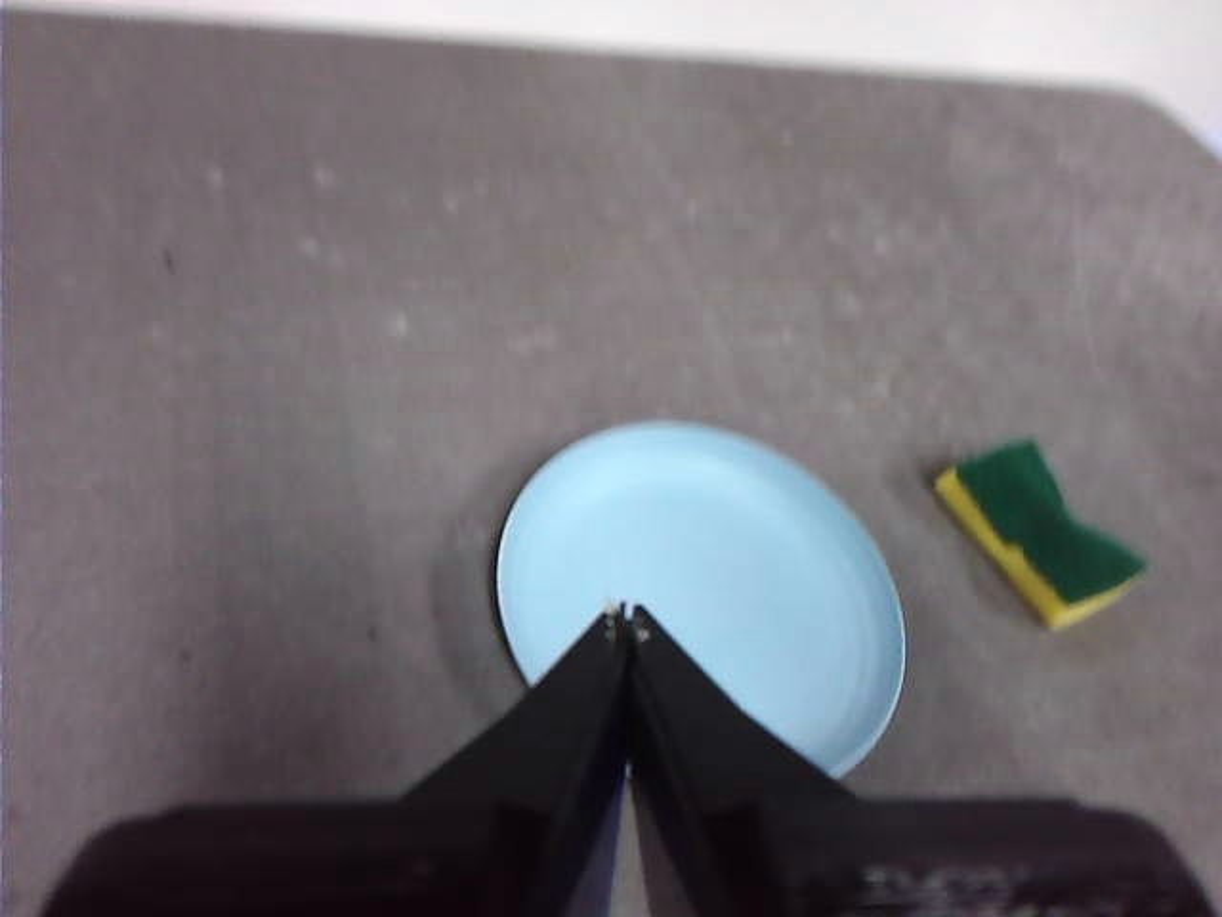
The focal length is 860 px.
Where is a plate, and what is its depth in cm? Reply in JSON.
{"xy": [701, 591], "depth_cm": 43.5}
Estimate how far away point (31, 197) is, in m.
0.492
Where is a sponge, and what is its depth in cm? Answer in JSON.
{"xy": [1041, 533], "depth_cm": 47.9}
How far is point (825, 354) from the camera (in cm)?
58.5
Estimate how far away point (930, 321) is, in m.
0.638
